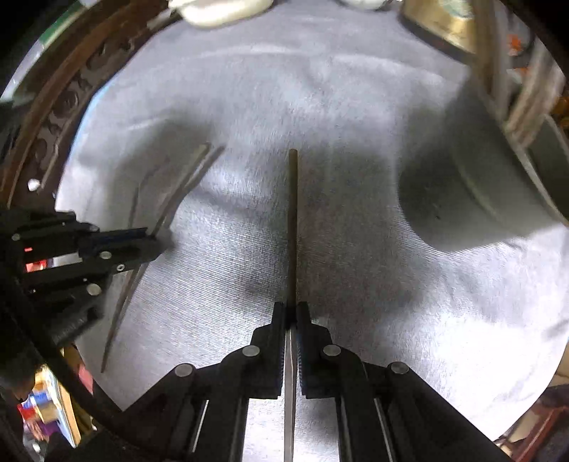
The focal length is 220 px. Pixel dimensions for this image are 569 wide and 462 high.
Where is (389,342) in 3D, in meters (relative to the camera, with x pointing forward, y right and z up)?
(0.115, 0.062, -0.056)

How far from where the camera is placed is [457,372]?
0.338 feet

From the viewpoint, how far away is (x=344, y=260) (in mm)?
124

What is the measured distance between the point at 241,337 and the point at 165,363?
2.84 inches

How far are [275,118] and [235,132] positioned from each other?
0.103 ft

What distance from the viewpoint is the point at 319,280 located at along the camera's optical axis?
0.410 feet

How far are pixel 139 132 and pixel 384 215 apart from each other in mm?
240

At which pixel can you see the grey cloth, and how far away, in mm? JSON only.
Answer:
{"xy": [356, 117], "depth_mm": 134}

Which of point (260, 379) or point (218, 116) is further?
point (218, 116)

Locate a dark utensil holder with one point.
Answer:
(498, 192)

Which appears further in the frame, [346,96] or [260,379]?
[346,96]

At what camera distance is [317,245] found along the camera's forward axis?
0.418 feet

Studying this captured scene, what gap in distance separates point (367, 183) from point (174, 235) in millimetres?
134

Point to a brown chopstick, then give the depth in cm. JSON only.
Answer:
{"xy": [292, 220], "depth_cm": 13.0}

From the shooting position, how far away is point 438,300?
11.2 centimetres

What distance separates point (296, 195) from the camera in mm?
132

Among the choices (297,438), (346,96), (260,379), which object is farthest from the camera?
(346,96)

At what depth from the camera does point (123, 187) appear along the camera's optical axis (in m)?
0.155

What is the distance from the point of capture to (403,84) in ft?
0.434

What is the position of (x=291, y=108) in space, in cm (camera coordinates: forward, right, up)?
(14.1, 0.2, 10.8)
